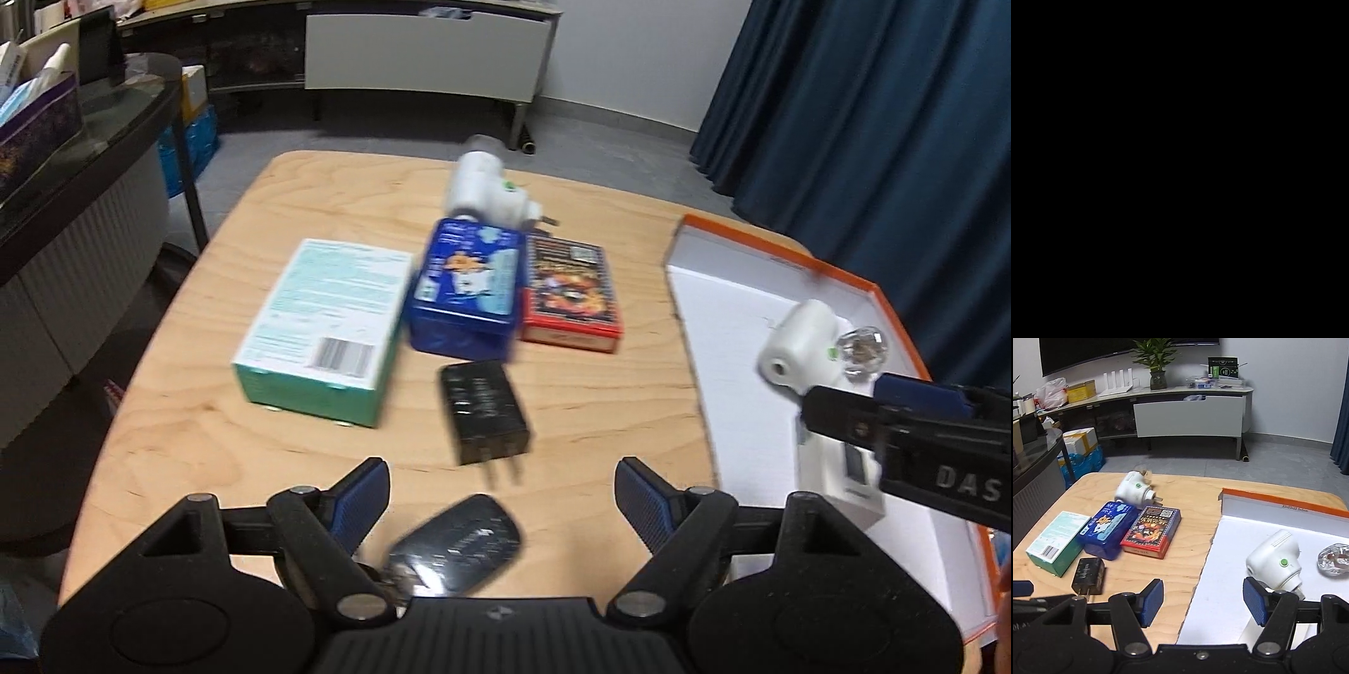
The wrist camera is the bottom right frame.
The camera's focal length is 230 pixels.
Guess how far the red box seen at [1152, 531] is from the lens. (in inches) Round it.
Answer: I'd estimate 12 in.
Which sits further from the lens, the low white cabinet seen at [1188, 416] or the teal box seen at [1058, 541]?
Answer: The low white cabinet lies farther out.
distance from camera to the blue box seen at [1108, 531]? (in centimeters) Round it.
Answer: About 28 cm.
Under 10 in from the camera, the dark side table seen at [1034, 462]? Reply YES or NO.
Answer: NO
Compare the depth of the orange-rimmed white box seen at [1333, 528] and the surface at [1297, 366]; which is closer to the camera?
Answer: The orange-rimmed white box seen at [1333, 528] is the nearer one.
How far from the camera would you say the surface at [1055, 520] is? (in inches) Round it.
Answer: The surface at [1055, 520] sits about 13 in away.
